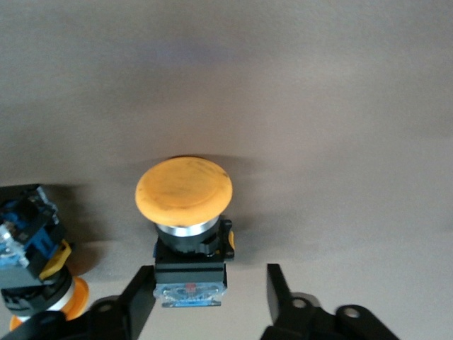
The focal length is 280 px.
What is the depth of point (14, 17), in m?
0.09
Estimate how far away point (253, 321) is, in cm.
21.9
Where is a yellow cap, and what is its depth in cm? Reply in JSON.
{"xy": [182, 191], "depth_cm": 10.7}
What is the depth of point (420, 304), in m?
0.22
